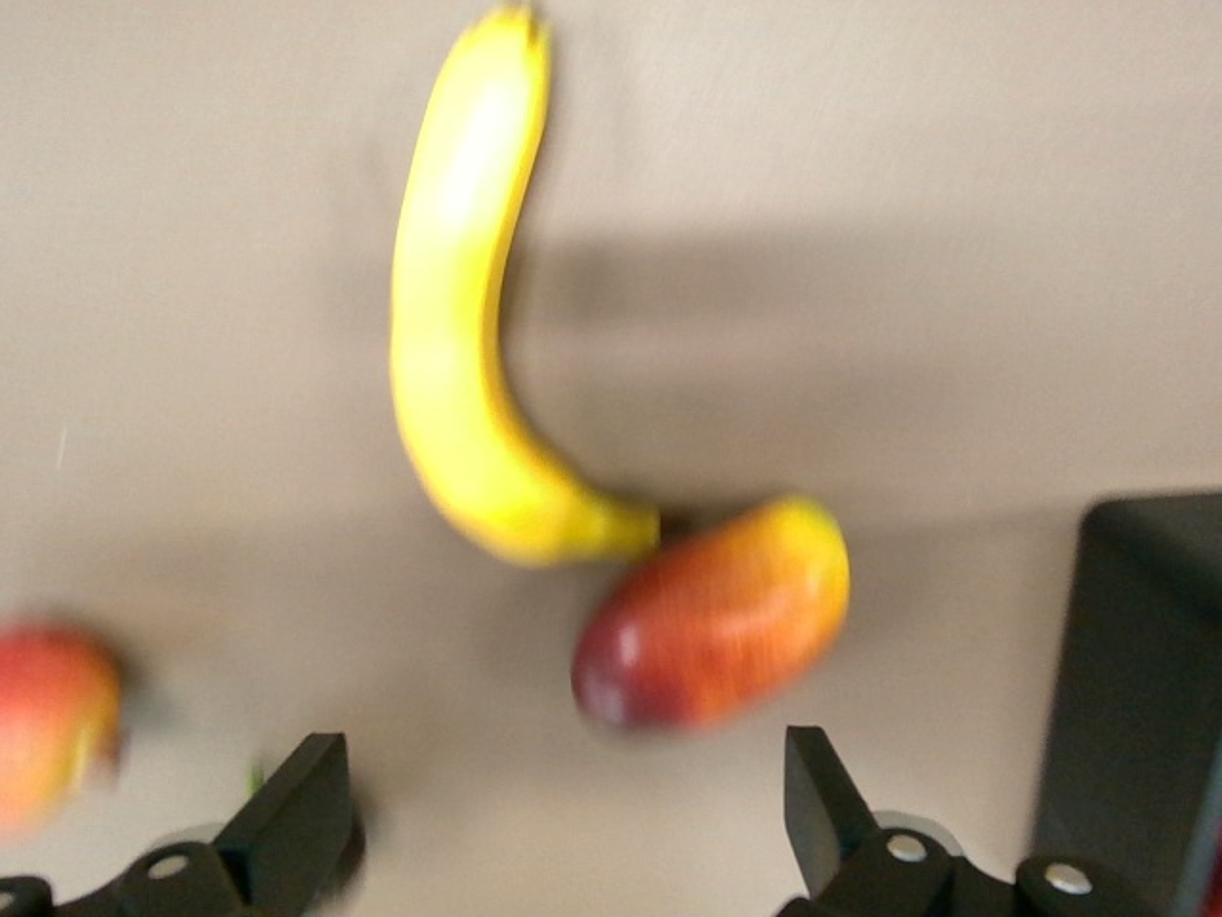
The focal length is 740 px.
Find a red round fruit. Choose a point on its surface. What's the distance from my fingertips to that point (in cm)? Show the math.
Where the fingertips would meet: at (570, 746), depth: about 16.4 cm
Red round fruit: at (48, 717), depth: about 29.2 cm
Ahead = object depth - fingertip depth = 29.2 - 16.4 = 12.8 cm
Right of the fingertips: about -21.6 cm
Down from the fingertips: about 3.8 cm
Straight-line distance = sqrt(ahead^2 + right^2 + down^2) = sqrt(12.8^2 + (-21.6)^2 + 3.8^2) = 25.4 cm
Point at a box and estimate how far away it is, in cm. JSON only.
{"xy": [1146, 688], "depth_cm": 26.2}
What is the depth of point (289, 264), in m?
0.269
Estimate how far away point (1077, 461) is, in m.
0.288
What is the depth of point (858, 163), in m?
0.250
